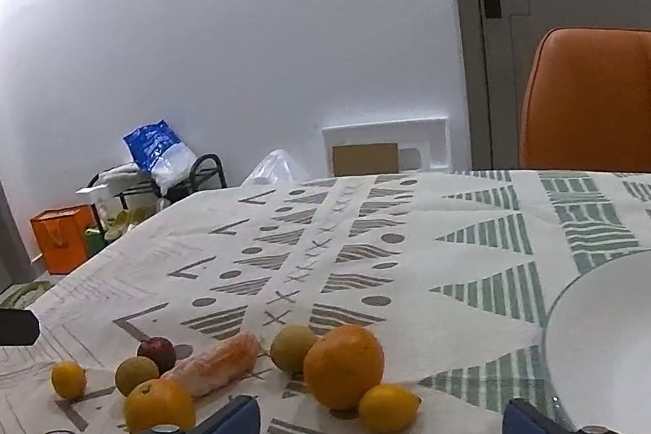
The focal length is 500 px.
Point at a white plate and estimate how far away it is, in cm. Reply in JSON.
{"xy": [631, 313], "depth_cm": 24.7}
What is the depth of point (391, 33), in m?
1.532
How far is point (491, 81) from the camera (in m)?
1.540
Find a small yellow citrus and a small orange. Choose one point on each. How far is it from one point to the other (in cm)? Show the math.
Small yellow citrus: pixel (389, 407), depth ≈ 22.2 cm
Small orange: pixel (68, 379), depth ≈ 26.6 cm
Gap in the image plane ≈ 20.3 cm
Depth gap = 26.6 - 22.2 = 4.4 cm
Total distance = √(gap in the image plane² + depth gap²) = √(20.3² + 4.4²) = 20.8 cm
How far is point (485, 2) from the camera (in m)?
1.406
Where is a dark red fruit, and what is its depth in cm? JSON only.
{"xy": [157, 354], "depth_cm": 28.3}
